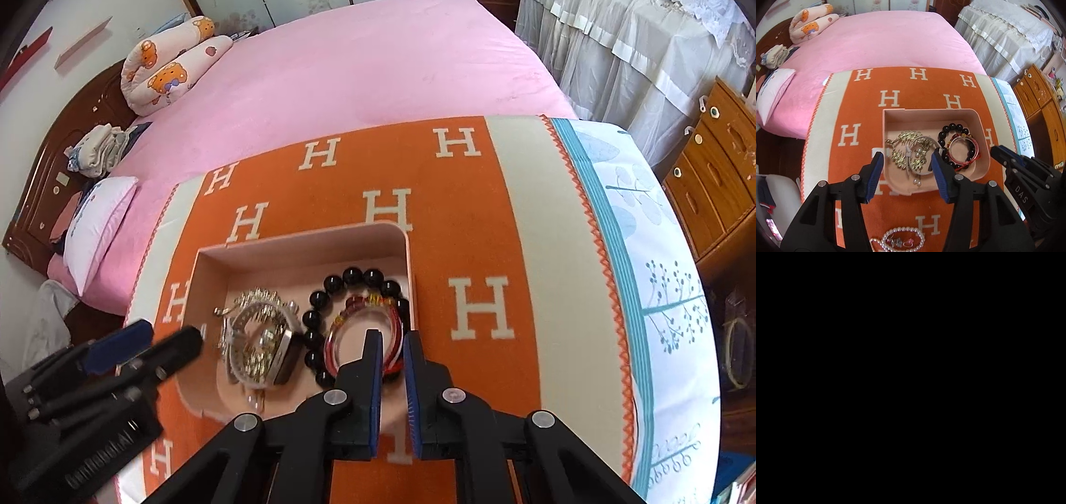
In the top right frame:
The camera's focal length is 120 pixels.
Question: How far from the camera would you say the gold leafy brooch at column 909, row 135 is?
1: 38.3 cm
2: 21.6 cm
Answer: 2

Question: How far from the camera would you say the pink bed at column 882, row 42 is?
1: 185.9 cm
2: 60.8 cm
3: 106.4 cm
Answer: 2

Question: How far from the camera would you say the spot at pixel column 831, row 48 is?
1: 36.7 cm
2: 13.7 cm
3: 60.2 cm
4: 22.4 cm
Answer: 3

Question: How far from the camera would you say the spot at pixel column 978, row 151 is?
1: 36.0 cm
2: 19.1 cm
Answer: 2

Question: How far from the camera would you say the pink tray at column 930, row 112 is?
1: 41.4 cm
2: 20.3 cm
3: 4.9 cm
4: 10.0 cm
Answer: 2

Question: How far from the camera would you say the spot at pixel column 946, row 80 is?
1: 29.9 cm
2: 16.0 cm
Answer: 1

